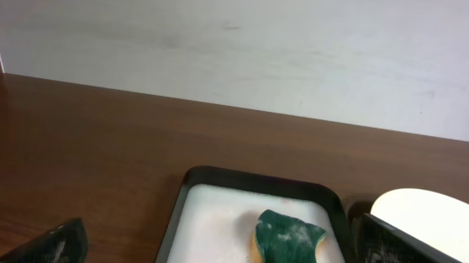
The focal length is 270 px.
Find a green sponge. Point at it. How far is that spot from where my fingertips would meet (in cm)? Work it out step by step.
Where the fingertips would meet: pixel (221, 230), depth ≈ 9.5 cm
Green sponge: pixel (285, 239), depth ≈ 26.4 cm
Ahead = object depth - fingertip depth = 26.4 - 9.5 = 16.9 cm
Right of the fingertips ≈ 6.0 cm
Down from the fingertips ≈ 6.9 cm
Distance = √(ahead² + right² + down²) = √(16.9² + 6.0² + 6.9²) = 19.2 cm
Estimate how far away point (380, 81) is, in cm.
53.6
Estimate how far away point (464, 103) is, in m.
0.536
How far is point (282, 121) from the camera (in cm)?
56.0
